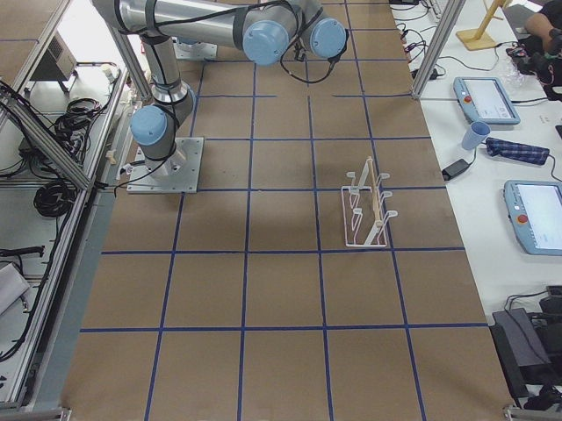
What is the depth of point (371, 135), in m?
1.306
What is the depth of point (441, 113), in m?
1.467
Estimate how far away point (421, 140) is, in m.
1.295
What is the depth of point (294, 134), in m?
1.313
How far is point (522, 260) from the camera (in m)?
1.121
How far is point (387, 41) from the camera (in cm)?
162.4
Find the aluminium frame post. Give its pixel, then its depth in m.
(444, 31), 1.140 m
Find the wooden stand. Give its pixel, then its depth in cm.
(476, 39), 172.0 cm
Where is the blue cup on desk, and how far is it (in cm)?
(476, 132), 129.9 cm
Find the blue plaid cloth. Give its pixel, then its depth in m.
(495, 146), 1.330 m
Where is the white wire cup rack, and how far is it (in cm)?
(365, 218), 111.7 cm
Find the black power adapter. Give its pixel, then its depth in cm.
(448, 172), 127.7 cm
